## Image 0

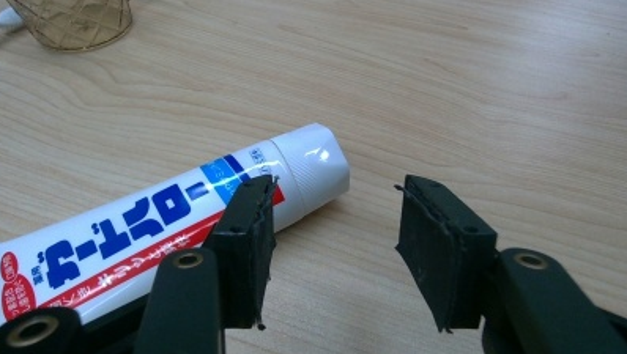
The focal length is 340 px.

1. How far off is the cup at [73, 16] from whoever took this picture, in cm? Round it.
~23 centimetres
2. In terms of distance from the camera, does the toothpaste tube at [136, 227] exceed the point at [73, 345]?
yes
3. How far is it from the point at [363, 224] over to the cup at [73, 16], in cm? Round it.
~24 centimetres
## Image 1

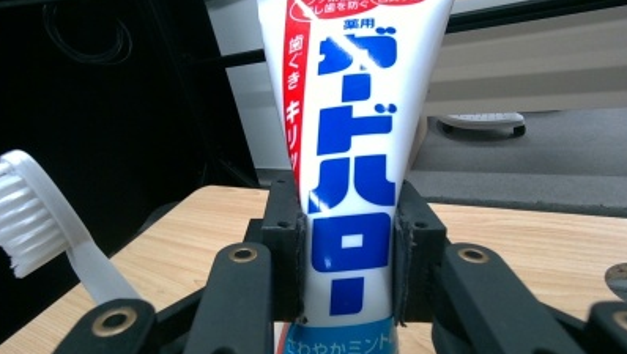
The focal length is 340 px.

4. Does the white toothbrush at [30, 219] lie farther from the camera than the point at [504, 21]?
no
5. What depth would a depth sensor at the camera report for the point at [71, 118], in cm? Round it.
~98 centimetres
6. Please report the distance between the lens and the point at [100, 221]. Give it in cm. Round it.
~106 centimetres
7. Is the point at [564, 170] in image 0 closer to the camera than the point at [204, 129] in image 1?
yes
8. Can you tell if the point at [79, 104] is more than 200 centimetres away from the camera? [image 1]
no
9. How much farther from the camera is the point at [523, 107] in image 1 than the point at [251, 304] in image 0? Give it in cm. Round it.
107 centimetres
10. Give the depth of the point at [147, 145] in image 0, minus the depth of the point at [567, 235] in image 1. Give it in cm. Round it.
-12 centimetres
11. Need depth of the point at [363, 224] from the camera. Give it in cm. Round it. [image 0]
~17 centimetres
